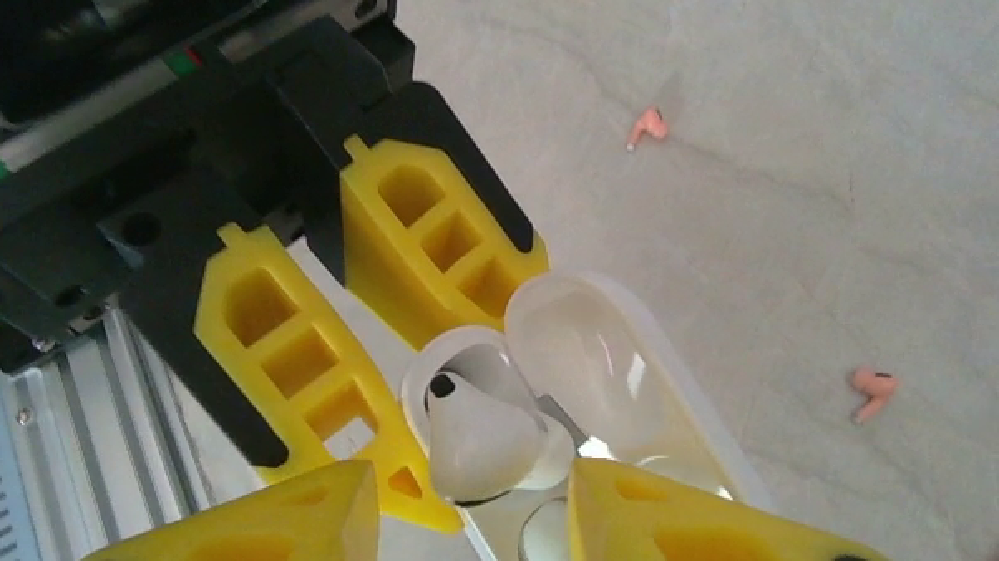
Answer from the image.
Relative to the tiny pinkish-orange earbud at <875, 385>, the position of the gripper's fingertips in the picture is lower.
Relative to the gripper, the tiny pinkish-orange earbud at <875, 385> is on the right.
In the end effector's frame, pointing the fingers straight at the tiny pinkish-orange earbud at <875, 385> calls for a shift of 0.231 meters to the right and 0.158 meters down.
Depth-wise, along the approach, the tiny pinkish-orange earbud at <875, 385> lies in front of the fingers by 0.226 meters.
